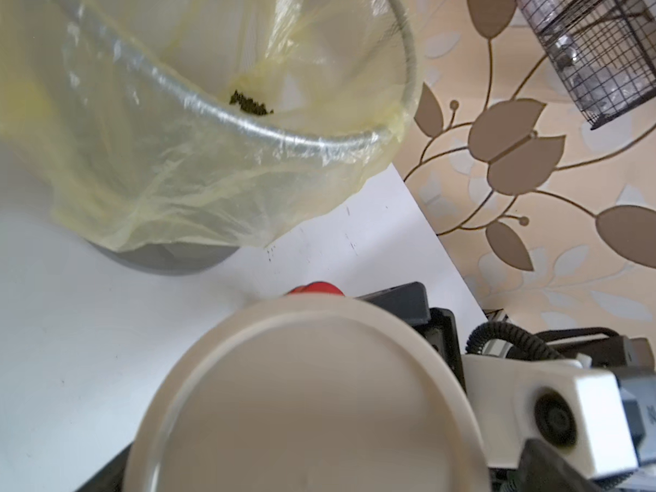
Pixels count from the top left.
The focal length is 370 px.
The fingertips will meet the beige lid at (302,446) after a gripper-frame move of 8 millimeters to the left, 16 millimeters up and 8 millimeters back.
